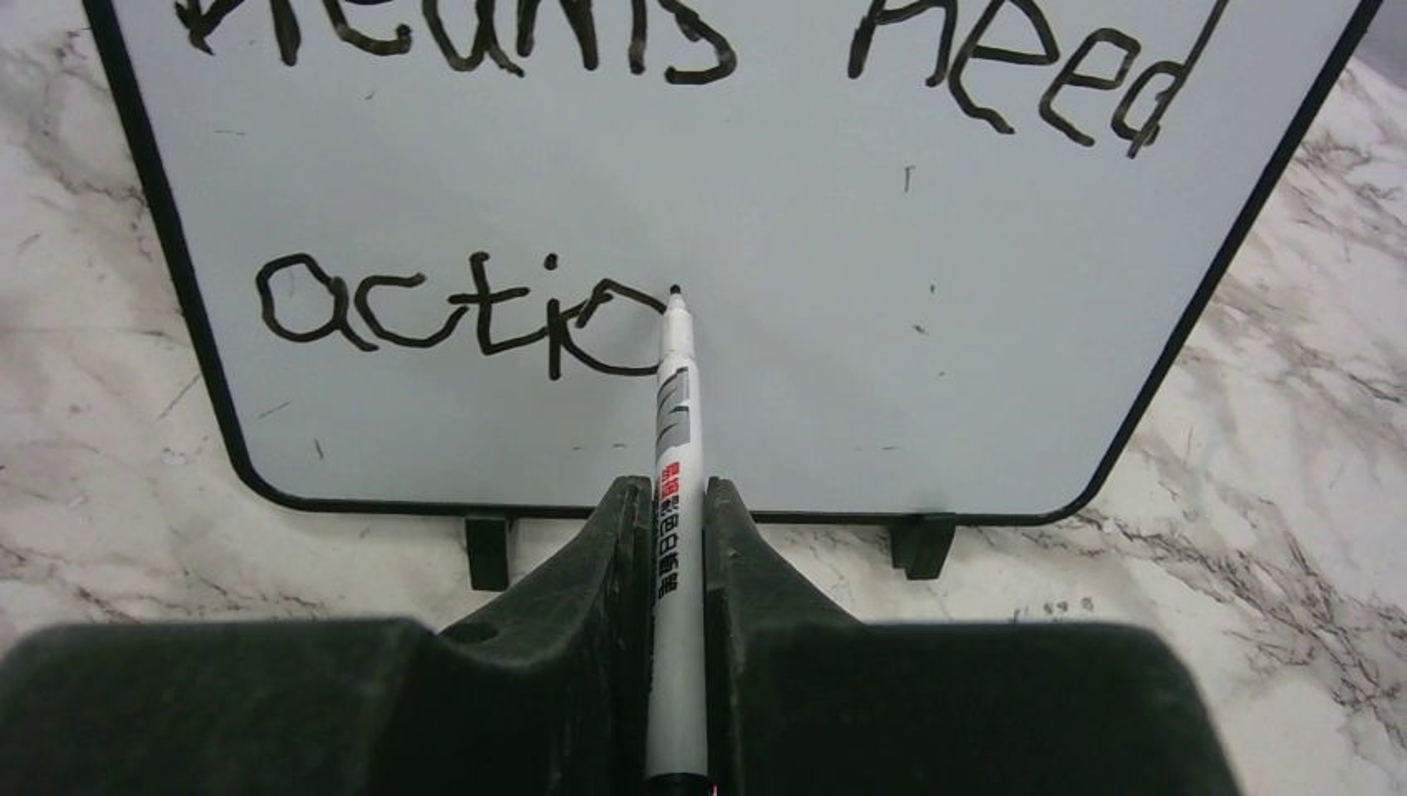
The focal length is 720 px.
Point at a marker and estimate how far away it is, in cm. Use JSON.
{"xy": [676, 722], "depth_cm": 10.0}
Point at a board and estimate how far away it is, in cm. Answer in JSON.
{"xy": [939, 186], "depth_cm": 19.4}
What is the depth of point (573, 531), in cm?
27.2
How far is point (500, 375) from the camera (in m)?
0.22
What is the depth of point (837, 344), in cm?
22.1
